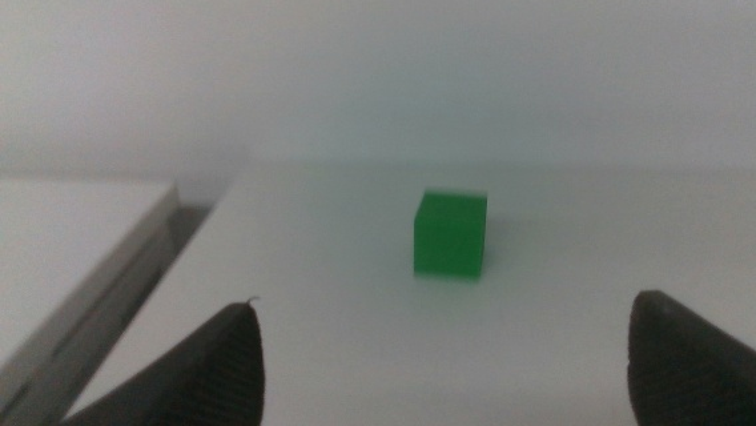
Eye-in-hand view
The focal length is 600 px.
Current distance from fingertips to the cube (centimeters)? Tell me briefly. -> Looks like 33.2 cm.
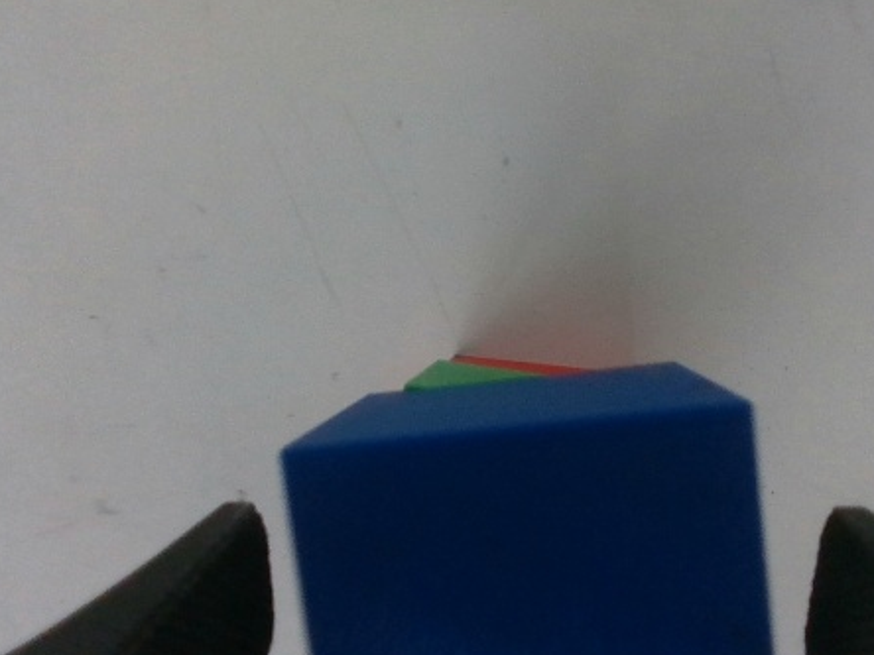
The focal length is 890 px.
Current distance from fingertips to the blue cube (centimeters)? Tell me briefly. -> Looks like 1.1 cm.
